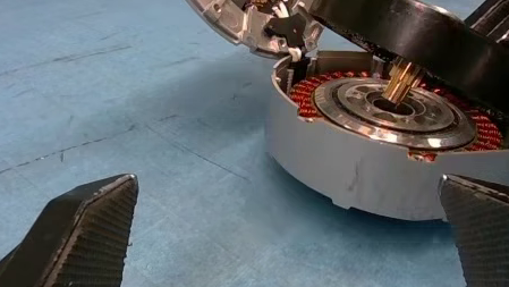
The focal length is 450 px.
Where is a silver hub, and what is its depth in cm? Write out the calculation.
Pixel: (424, 123)
Endpoints: (314, 94), (475, 133)
Apparent size = √((475 − 314)² + (133 − 94)²) = 166 px
Real size ≈ 5.7 cm
Depth = focal length × real size ÷ apparent size = 450 × 5.7 ÷ 166 = 15.5 cm
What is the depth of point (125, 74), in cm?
24.4
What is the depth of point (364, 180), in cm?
13.5
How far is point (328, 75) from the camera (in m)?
0.188
